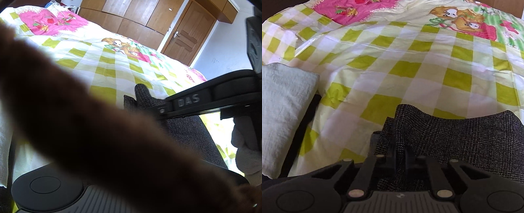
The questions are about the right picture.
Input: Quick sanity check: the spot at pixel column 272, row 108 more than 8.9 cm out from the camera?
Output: yes
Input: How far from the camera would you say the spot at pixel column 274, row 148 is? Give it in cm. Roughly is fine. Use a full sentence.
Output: The spot at pixel column 274, row 148 appears at a camera distance of 18 cm.
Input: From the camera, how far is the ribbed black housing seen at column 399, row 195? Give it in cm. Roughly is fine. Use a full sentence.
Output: The camera depth at the ribbed black housing seen at column 399, row 195 is 5 cm.
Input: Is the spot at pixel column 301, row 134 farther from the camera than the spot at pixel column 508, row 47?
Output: no
